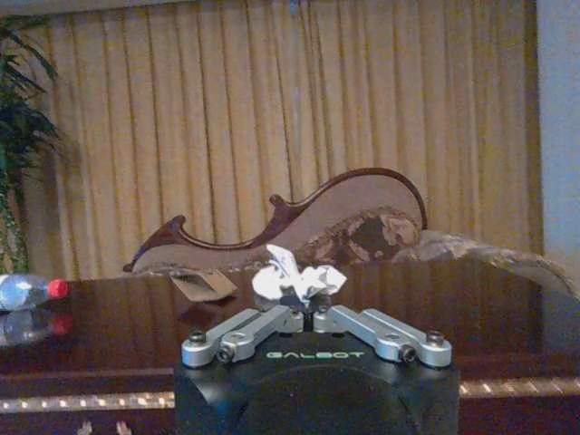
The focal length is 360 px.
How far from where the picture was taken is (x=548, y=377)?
339mm

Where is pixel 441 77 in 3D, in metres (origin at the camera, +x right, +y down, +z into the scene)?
(1.051, -0.960, 2.383)

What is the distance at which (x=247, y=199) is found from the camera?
2.488m

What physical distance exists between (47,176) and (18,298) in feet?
7.723

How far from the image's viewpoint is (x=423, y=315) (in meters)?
0.468

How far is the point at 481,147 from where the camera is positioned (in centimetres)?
239.2

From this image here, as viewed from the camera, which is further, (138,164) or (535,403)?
(138,164)

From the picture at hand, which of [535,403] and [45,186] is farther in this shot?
[45,186]

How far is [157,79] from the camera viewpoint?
8.021 feet

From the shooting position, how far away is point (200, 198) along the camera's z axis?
249.4cm

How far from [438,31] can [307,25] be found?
877mm

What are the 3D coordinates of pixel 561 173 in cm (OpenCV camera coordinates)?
(145.1, -24.2, 185.6)

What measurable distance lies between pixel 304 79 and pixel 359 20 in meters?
0.543

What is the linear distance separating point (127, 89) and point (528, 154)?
2786 millimetres

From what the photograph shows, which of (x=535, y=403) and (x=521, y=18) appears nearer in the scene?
(x=535, y=403)

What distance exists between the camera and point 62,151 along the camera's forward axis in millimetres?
2510

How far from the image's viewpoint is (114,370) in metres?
0.375
